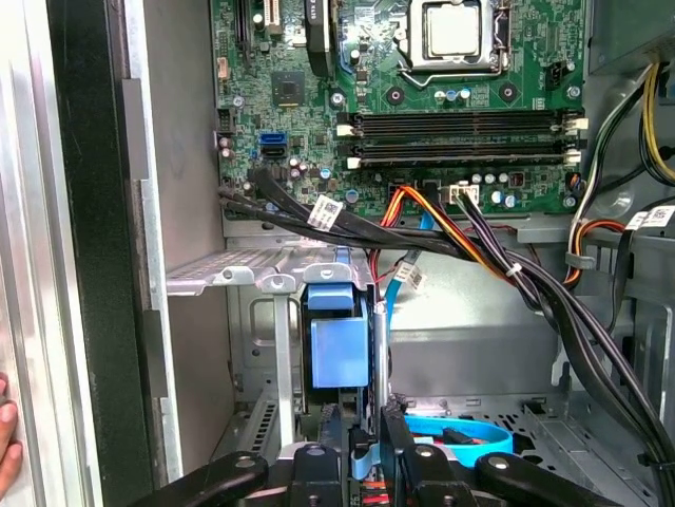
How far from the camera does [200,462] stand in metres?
0.225

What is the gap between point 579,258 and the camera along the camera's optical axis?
0.262 meters

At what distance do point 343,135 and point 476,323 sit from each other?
0.170m

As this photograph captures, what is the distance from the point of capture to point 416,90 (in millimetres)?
276

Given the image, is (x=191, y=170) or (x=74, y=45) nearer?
(x=74, y=45)

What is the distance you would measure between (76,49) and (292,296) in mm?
105

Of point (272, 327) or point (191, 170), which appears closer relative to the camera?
point (191, 170)

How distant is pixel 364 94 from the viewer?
0.276m

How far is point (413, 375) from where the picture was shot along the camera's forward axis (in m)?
0.321

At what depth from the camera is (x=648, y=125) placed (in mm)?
254

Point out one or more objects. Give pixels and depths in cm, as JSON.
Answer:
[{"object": "disk", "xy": [340, 354], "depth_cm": 15.6}]

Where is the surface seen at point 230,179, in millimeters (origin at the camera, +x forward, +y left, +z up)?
(281, 72, 53)

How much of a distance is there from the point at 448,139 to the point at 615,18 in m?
0.122

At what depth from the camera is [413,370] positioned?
1.049ft

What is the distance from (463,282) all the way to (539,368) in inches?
3.57

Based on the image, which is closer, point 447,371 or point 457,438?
point 457,438

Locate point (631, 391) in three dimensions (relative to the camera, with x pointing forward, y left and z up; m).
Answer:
(0.200, -0.142, -0.064)

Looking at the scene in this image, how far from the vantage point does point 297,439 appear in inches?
6.52
